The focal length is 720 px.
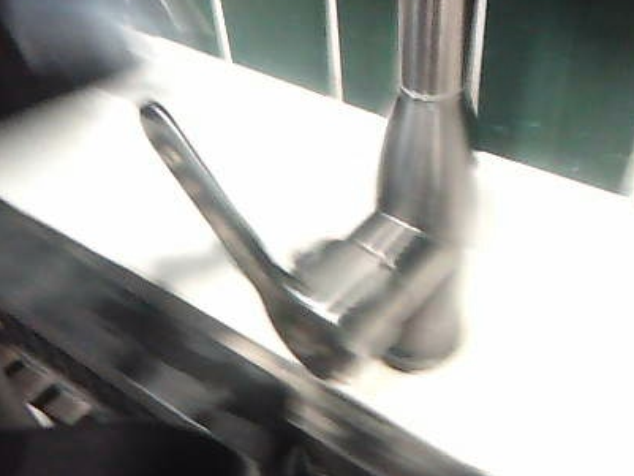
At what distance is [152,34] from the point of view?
442 millimetres

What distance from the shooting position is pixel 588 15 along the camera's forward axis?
274mm

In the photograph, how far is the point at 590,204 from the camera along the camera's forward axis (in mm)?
325

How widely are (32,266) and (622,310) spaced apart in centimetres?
29.7

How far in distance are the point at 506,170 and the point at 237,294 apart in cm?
14.7

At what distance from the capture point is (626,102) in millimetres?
288

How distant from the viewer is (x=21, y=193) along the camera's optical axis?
43.6 cm

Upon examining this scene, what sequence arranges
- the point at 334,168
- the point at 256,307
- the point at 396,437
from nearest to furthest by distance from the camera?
the point at 396,437 < the point at 256,307 < the point at 334,168

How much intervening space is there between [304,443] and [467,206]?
12.2 cm

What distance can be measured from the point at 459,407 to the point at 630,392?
2.93 inches

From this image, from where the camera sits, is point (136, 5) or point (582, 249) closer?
point (582, 249)

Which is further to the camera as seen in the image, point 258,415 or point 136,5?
point 136,5

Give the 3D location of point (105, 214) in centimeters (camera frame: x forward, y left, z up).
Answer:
(41.9, 12.2, 1.4)

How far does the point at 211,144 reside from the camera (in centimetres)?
45.3

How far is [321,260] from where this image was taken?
9.84 inches

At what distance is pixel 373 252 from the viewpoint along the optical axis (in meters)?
0.26

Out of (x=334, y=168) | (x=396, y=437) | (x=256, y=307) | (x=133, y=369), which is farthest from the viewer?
(x=334, y=168)

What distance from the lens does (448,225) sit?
26.7cm

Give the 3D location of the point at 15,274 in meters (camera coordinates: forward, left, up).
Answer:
(0.379, 0.156, -0.018)

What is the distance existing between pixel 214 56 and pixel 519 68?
7.48 inches

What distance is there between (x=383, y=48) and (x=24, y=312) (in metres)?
0.22

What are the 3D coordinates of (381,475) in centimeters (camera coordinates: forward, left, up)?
(29.2, -2.6, -9.4)
